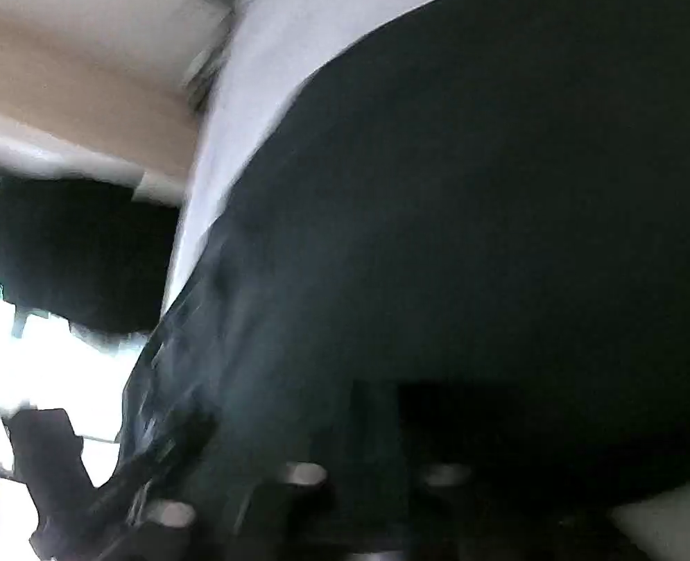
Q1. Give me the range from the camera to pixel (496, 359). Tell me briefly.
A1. Estimated at 111 mm.

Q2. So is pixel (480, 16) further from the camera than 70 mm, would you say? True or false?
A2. True.

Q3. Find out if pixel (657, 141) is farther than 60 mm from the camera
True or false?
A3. True.

